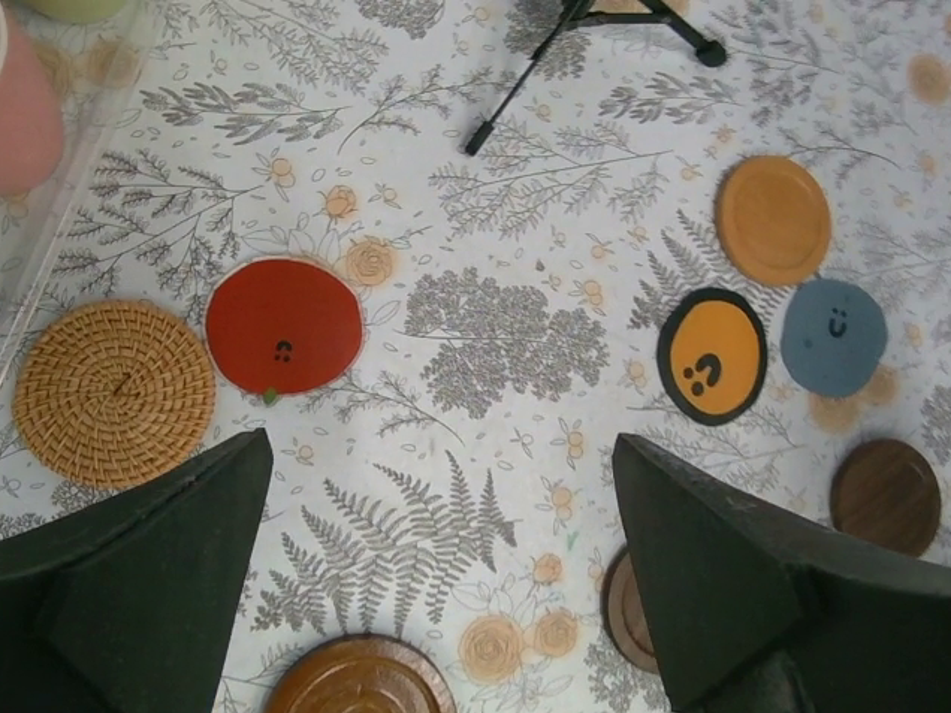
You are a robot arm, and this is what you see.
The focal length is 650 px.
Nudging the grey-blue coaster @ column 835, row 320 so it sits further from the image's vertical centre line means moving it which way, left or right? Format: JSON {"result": "right"}
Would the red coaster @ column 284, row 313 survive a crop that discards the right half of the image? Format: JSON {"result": "yes"}
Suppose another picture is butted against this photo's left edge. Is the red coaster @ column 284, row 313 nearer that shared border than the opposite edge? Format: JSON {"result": "yes"}
